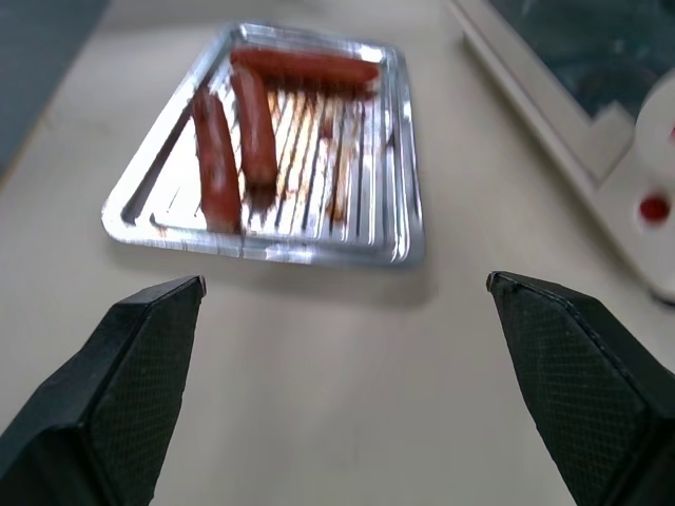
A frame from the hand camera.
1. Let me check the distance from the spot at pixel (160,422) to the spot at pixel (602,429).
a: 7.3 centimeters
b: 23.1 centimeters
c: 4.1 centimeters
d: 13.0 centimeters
a: 7.3 centimeters
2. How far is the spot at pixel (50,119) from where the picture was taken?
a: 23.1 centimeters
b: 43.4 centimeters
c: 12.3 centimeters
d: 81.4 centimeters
a: 23.1 centimeters
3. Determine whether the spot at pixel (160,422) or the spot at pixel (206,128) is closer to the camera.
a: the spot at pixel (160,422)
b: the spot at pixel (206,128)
a: the spot at pixel (160,422)
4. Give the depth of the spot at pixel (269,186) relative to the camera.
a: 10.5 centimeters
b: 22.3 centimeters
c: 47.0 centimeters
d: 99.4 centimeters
b: 22.3 centimeters
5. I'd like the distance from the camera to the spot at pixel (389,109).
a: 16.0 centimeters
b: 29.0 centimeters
b: 29.0 centimeters
